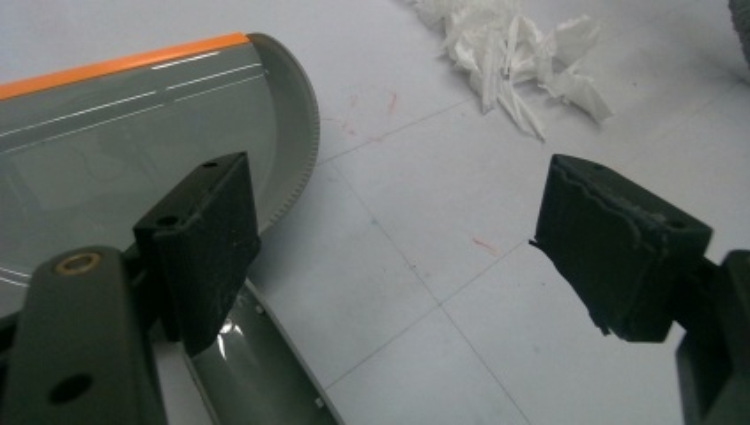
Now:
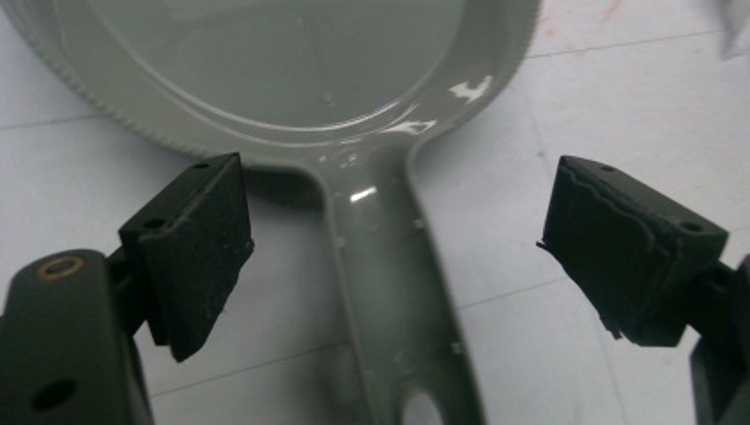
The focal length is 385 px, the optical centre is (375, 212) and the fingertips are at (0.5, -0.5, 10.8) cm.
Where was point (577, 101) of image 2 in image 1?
[389, 174]
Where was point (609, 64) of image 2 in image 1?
[404, 141]
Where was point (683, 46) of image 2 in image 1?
[452, 114]
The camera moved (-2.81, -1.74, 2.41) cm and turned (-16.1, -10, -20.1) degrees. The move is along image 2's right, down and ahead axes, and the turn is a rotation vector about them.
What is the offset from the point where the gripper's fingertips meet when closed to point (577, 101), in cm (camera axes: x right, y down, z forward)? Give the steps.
Same point in image 1: (389, 174)
Lens distortion: small
Corrected for the turn = (389, 174) rotated by (16.1, 10, 20.1) degrees = (493, 79)
Shift in x = 493 - 577 = -84 px
Pixels from centre = 493 - 375 = 118 px
Depth = (focal length × move right - pixels from centre × move ahead) / shift = (385 × (-2.81) - 118 × 2.41) / (-84) = (-1081.85 - 284.38) / (-84) = -1366.23 / (-84) = 16.3 cm
Right of the camera = (x - centre x) × depth / focal length = (577 - 375) × 16.3 / 385 = 8.6 cm
Down from the camera = (y - centre y) × depth / focal length = (101 - 212) × 16.3 / 385 = -4.7 cm
From the fingertips = (right, down, depth) - fingertips = (8.6, -4.7, 16.3) - (0.5, -0.5, 10.8) = (8.1, -4.2, 5.5) cm
Between the fingers? no
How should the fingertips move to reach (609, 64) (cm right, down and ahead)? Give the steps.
Same point in image 1: (404, 141)
Lens distortion: small
Corrected for the turn = (404, 141) rotated by (16.1, 10, 20.1) degrees = (525, 46)
Shift in x = 525 - 609 = -84 px
Pixels from centre = 525 - 375 = 150 px
Depth = (focal length × move right - pixels from centre × move ahead) / shift = (385 × (-2.81) - 150 × 2.41) / (-84) = (-1081.85 - 361.5) / (-84) = -1443.35 / (-84) = 17.2 cm
Right of the camera = (x - centre x) × depth / focal length = (609 - 375) × 17.2 / 385 = 10.5 cm
Down from the camera = (y - centre y) × depth / focal length = (64 - 212) × 17.2 / 385 = -6.6 cm
From the fingertips = (right, down, depth) - fingertips = (10.5, -6.6, 17.2) - (0.5, -0.5, 10.8) = (10.0, -6.1, 6.4) cm
Between the fingers? no
